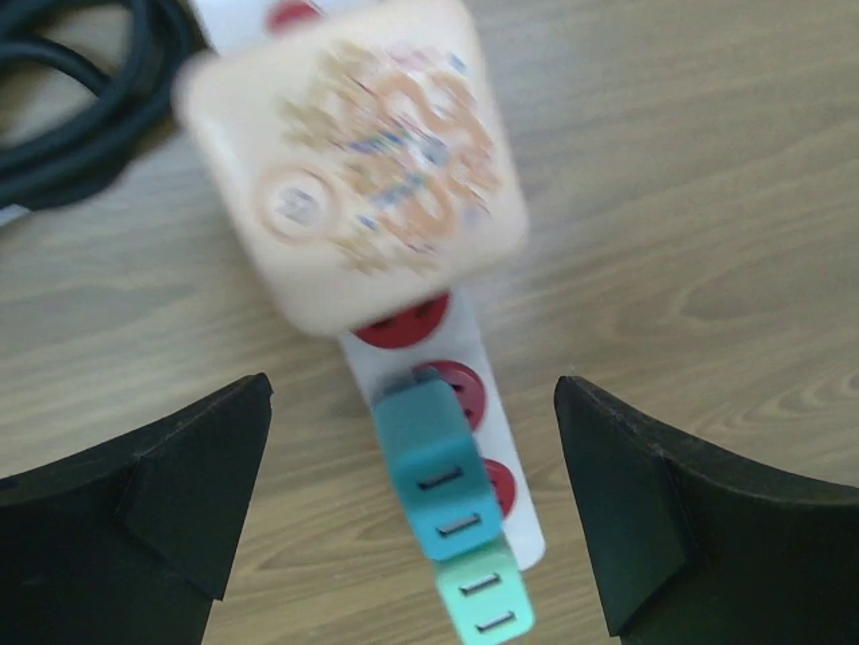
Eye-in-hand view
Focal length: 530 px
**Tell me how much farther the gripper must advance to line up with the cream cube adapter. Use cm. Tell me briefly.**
It's 0.7 cm.

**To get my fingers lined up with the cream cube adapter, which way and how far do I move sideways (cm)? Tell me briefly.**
0.9 cm left to line up with the cream cube adapter.

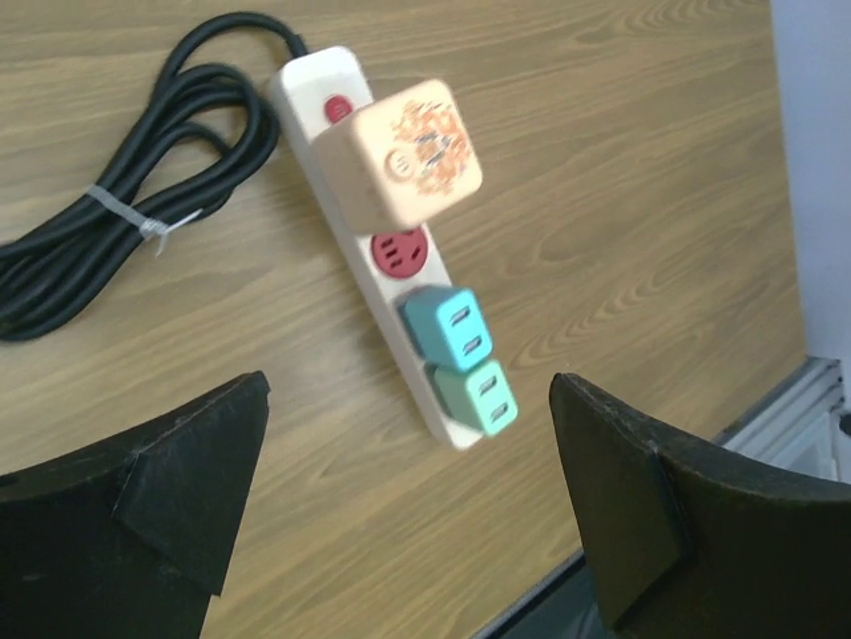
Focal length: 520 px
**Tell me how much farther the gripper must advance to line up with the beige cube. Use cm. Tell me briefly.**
It's 12.0 cm.

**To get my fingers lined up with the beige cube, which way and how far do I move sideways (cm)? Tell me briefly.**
0.8 cm left to line up with the beige cube.

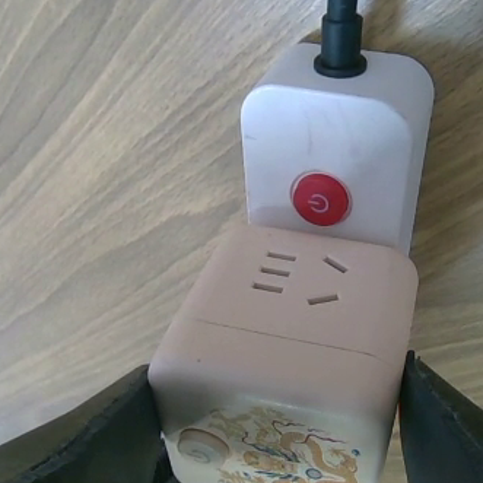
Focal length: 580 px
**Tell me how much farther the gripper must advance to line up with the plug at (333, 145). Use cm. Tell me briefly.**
It's 4.3 cm.

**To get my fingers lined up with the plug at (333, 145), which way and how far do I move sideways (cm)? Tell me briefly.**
1.3 cm right to line up with the plug at (333, 145).

